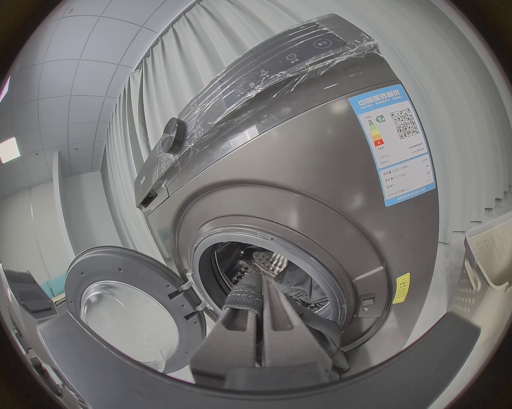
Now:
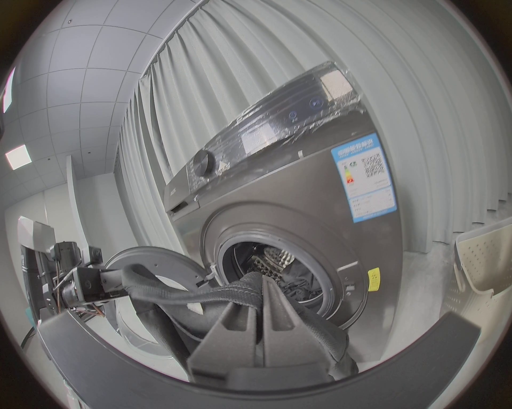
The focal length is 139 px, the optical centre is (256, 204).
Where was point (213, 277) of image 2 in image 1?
[189, 287]
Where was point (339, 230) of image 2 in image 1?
[363, 220]
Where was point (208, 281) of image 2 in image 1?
[183, 292]
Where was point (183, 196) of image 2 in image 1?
[151, 184]
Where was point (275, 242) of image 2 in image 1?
[266, 241]
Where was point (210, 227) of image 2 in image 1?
[183, 222]
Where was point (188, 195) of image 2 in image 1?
[156, 181]
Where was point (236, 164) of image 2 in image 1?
[212, 128]
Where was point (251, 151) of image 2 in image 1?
[233, 107]
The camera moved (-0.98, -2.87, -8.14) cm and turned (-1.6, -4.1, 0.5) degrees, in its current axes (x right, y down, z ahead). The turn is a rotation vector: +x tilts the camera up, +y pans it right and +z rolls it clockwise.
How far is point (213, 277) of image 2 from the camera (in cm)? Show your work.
In image 1: (189, 287)
Lens distortion: too large to triangulate
Estimated depth ≈ 41.9 cm
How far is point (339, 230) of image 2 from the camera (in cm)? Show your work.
In image 1: (363, 220)
Lens distortion: too large to triangulate
Estimated depth ≈ 19.5 cm
